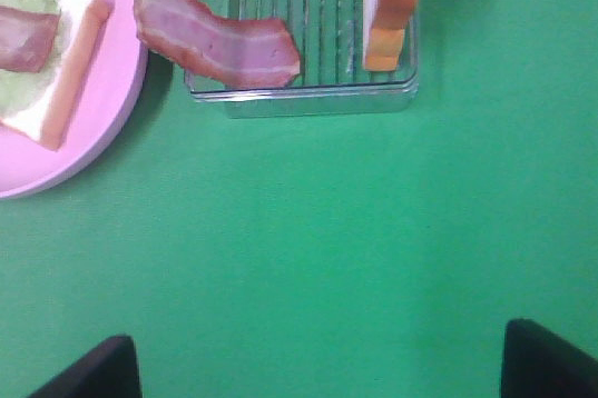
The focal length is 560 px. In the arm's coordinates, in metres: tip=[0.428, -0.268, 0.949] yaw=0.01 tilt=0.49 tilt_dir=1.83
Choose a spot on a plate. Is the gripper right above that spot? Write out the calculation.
Plate: at (1, 165)
Going straight down, the gripper lands at: (350, 314)
Error right in the image ≈ -0.236 m
Error up in the image ≈ 0.097 m
Image right, in the arm's axes = (cos(yaw), sin(yaw)) = (cos(0.01), sin(0.01)) = (1.000, 0.010)
Image up, in the arm's axes = (-sin(yaw), cos(yaw)) = (-0.010, 1.000)
Move = error right · image right + error up · image up = -0.236 · (1.000, 0.010) + 0.097 · (-0.010, 1.000) = (-0.237, 0.095) m
New position = tip + move = (0.428, -0.268) + (-0.237, 0.095) = (0.191, -0.173) m
Distance to move = √((-0.237)² + 0.095²) = 0.255 m
Lined up (within 0.02 m)? 0.255 ≥ 0.02, so no
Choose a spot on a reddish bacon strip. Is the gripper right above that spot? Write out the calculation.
Reddish bacon strip: at (246, 53)
Going straight down, the gripper lands at: (350, 314)
Error right in the image ≈ -0.064 m
Error up in the image ≈ 0.161 m
Image right, in the arm's axes = (cos(yaw), sin(yaw)) = (cos(0.01), sin(0.01)) = (1.000, 0.010)
Image up, in the arm's axes = (-sin(yaw), cos(yaw)) = (-0.010, 1.000)
Move = error right · image right + error up · image up = -0.064 · (1.000, 0.010) + 0.161 · (-0.010, 1.000) = (-0.066, 0.160) m
New position = tip + move = (0.428, -0.268) + (-0.066, 0.160) = (0.362, -0.108) m
Distance to move = √((-0.066)² + 0.160²) = 0.173 m
Lined up (within 0.02 m)? 0.173 ≥ 0.02, so no
